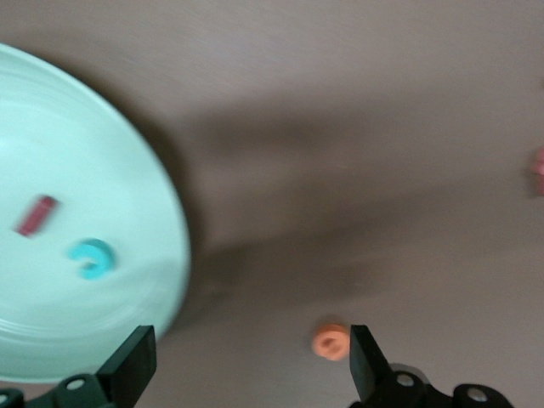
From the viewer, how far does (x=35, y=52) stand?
16.6 centimetres

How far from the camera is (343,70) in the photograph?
6.94 inches

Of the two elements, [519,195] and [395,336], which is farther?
[395,336]

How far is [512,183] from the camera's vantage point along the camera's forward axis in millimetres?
203

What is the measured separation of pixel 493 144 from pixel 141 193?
0.674 ft

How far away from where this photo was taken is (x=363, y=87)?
0.18 metres

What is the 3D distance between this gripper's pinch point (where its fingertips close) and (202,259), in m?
0.07

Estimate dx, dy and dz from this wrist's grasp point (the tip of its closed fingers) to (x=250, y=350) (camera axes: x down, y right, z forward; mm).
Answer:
(41, -7, 74)

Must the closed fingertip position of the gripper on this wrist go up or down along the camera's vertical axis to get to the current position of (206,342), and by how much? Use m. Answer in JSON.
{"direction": "down", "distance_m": 0.034}

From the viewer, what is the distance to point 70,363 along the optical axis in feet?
0.70

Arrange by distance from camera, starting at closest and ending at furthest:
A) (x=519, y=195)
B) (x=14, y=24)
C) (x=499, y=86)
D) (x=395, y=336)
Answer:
(x=14, y=24) < (x=499, y=86) < (x=519, y=195) < (x=395, y=336)

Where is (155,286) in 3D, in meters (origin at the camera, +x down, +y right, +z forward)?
(0.048, -0.072, 0.199)

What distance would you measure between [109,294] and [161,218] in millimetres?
69

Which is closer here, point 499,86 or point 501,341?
point 499,86

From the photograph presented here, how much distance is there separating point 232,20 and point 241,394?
0.832 feet

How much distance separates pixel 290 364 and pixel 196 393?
0.247ft

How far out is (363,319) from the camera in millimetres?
233

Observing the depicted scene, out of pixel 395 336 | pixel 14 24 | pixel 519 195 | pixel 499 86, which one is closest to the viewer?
pixel 14 24

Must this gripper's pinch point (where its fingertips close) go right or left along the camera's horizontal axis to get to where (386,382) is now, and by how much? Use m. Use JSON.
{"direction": "right", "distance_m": 0.046}

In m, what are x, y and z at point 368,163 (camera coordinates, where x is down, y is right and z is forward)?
(-0.026, 0.055, 0.195)

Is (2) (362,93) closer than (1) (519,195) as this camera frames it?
Yes

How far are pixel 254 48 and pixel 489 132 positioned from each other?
5.64 inches

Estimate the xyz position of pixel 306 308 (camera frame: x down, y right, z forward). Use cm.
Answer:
(6.9, 2.2, 22.7)

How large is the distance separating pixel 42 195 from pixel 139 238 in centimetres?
5.8

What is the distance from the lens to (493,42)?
0.17m

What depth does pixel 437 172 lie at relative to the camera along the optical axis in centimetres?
19.8

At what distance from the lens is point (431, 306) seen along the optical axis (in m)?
0.23
